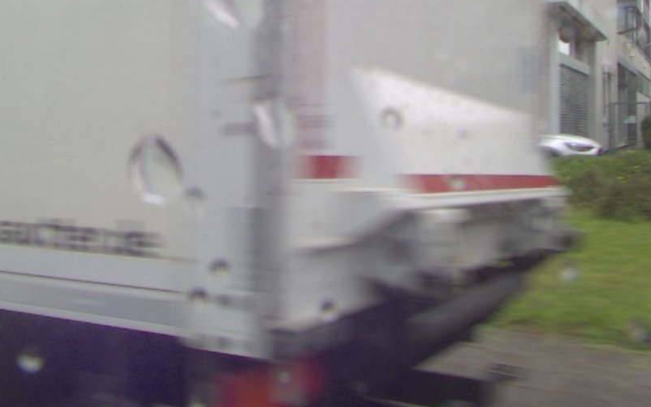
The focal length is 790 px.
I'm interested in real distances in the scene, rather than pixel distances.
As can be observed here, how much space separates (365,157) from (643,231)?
885cm

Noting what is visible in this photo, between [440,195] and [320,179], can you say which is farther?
[440,195]

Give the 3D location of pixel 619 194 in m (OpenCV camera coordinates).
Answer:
(3.71, -0.14, 10.76)

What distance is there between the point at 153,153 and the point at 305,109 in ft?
1.11

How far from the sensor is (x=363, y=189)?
187 cm

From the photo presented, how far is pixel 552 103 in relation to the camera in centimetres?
386

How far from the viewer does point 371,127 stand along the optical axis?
1897 millimetres

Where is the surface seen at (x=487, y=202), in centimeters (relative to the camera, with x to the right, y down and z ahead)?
(46, -1, 237)

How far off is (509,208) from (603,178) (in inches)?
398

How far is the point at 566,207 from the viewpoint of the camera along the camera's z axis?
321 cm

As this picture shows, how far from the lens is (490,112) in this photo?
288 cm

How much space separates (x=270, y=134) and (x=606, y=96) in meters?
29.2

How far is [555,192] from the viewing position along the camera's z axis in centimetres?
326

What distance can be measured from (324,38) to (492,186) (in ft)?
3.35

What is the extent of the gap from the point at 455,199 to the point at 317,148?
1.71 ft

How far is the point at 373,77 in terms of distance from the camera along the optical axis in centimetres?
194

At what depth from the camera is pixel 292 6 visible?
1.62 metres

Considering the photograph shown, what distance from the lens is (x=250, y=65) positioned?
4.94 feet

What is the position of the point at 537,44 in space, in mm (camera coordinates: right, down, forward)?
(921, -681, 3592)
